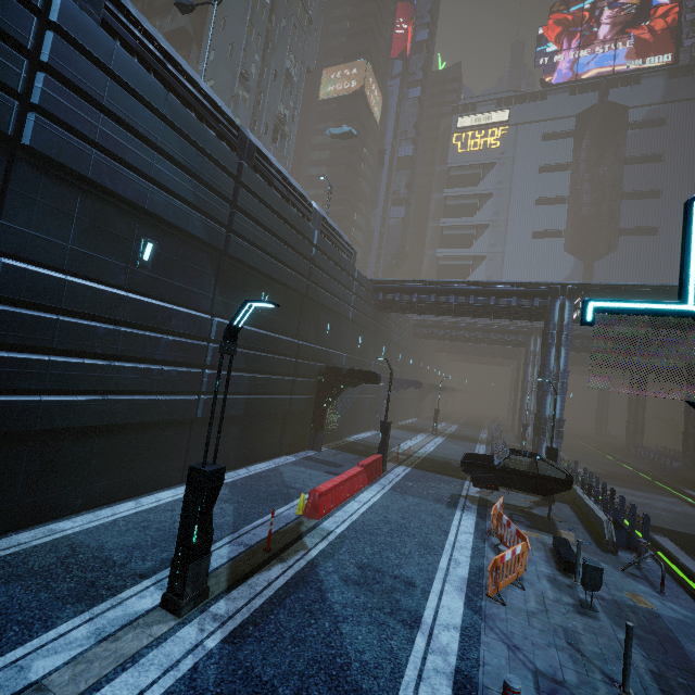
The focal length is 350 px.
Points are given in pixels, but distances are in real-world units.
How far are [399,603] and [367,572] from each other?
1.13m

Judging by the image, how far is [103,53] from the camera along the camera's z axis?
27.5 feet

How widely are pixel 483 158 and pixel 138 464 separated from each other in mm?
74842

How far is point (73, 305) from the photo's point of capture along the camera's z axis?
326 inches

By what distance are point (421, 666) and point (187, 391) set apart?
9.65m

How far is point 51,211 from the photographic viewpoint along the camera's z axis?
7902mm

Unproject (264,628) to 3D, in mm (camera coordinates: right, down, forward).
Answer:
(-1441, 4869, 6027)

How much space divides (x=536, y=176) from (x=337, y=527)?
70.9m

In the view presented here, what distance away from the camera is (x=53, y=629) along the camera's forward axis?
5406 mm

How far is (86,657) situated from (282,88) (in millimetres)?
45275

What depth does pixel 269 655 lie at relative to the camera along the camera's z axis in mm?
5480

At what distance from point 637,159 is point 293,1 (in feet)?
185

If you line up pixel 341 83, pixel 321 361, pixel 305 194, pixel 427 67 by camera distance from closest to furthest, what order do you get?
pixel 305 194
pixel 321 361
pixel 341 83
pixel 427 67

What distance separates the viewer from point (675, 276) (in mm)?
52156

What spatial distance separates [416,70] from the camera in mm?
67562

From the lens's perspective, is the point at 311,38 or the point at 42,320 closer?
the point at 42,320

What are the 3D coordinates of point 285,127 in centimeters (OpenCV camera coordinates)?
(-681, -2399, 3791)

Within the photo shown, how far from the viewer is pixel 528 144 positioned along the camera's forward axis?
6278cm

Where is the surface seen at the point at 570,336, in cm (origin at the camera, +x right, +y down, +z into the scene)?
(1393, -71, 2169)

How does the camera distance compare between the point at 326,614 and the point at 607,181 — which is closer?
the point at 326,614

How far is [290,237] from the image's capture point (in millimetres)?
16250

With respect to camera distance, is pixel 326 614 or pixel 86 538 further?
pixel 86 538

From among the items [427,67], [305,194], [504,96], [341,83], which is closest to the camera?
[305,194]
